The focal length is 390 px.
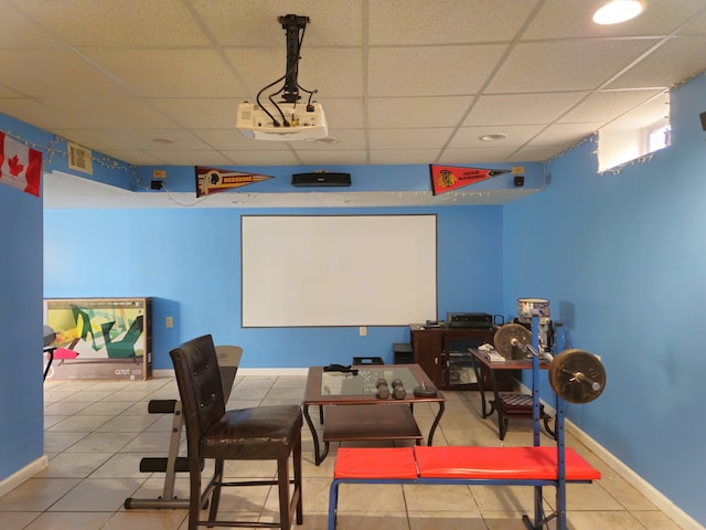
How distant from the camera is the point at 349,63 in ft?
6.58

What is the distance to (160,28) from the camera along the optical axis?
1705 millimetres

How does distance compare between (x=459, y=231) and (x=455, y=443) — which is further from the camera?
(x=459, y=231)

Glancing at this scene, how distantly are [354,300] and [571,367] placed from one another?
3838 millimetres

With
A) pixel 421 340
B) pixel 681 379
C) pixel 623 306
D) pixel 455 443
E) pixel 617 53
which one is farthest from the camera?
pixel 421 340

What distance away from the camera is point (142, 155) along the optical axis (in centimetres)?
372

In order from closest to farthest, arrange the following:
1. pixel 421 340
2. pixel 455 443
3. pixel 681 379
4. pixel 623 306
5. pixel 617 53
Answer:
pixel 617 53
pixel 681 379
pixel 623 306
pixel 455 443
pixel 421 340

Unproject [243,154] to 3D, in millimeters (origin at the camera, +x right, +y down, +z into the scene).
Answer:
(-1030, -1040, 3668)

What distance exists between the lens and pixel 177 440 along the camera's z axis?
242 centimetres

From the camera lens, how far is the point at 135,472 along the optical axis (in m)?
2.97

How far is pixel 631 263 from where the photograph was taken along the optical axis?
2727mm

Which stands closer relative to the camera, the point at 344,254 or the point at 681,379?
the point at 681,379

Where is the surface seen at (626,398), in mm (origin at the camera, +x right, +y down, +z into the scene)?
(1935, 942, 2771)

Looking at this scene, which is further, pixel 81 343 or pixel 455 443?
pixel 81 343

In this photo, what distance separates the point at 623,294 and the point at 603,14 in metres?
1.94

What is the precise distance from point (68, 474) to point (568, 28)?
4.21 m

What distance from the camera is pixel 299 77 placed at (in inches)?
84.7

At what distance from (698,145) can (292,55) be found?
2.25 m

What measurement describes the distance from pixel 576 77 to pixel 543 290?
2.43m

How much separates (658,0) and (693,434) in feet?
7.27

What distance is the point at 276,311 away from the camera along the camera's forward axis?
5.50 m

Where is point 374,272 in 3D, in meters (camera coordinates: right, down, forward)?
(0.30, 0.10, 5.50)

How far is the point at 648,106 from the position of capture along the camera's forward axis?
263 cm
